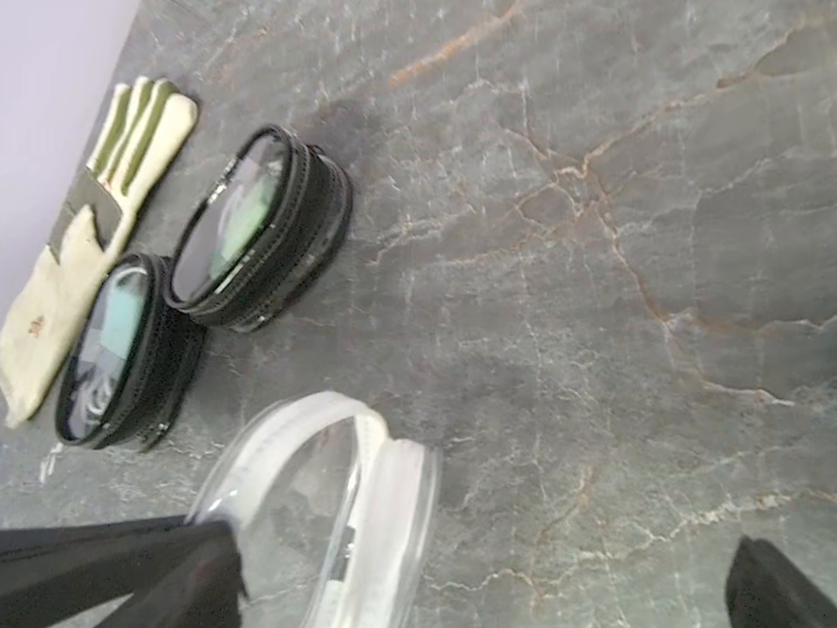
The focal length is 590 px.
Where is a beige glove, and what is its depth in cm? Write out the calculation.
Pixel: (153, 115)
Endpoints: (0, 386), (168, 82)
Apparent span = sqrt((168 - 0)^2 + (386 - 82)^2) = 347 px
Physical span: about 25.7 cm
Depth = focal length * physical span / apparent span = 590 * 25.7 / 347 = 43.7 cm
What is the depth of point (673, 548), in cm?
16.8
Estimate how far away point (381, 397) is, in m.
0.25
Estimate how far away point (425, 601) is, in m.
0.21
